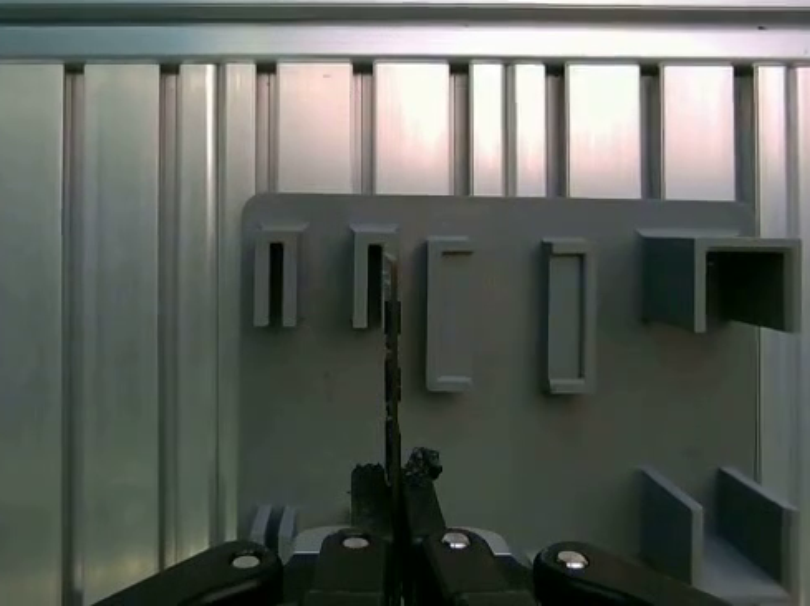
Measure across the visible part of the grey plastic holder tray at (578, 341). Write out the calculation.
Real size ~ 20.7 cm
Edge pixels: (241, 393), (756, 402)
Size in pixels = sqrt((756 - 241)**2 + (402 - 393)**2) = 515 px
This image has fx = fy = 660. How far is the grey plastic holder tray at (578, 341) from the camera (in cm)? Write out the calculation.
Depth = focal length * real size / size in pixels = 660 * 20.7 / 515 = 26.5 cm
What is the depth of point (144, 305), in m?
0.266
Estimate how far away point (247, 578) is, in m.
0.103
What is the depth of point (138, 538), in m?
0.265
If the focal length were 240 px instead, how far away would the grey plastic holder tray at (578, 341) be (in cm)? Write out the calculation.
Depth = focal length * real size / size in pixels = 240 * 20.7 / 515 = 9.6 cm
